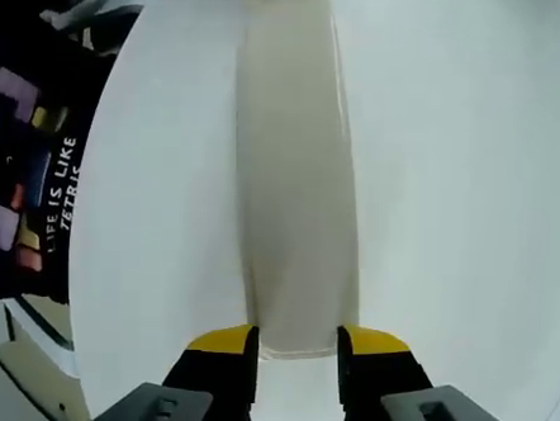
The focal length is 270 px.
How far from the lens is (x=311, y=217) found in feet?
0.422

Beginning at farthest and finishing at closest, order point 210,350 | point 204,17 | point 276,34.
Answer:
1. point 204,17
2. point 276,34
3. point 210,350

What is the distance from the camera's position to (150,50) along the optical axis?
0.163m

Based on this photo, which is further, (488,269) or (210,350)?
(488,269)

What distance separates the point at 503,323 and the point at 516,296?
24mm

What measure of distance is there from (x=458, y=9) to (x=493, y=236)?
19.1cm

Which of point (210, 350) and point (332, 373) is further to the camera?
point (332, 373)

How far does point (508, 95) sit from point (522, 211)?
0.301 feet

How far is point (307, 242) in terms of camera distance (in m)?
0.128

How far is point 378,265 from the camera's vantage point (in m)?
0.147

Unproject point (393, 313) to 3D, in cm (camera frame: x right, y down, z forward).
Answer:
(6.9, 6.4, 14.6)

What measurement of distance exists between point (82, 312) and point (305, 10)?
0.925ft

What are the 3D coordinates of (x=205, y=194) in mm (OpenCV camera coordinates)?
(-45, -9, 157)

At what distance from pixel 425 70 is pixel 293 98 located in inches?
3.88

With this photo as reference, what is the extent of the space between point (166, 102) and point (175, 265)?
10.9cm

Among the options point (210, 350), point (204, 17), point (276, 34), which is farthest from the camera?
point (204, 17)

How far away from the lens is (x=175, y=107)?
0.160m

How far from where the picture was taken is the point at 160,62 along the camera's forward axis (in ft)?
0.531

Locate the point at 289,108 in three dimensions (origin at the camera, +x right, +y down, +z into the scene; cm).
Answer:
(0.4, -5.3, 13.3)

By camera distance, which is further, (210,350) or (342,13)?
(342,13)

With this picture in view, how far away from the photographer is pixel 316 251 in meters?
0.128

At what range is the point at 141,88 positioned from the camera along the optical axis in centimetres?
16.3

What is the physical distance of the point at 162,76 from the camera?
16.1cm
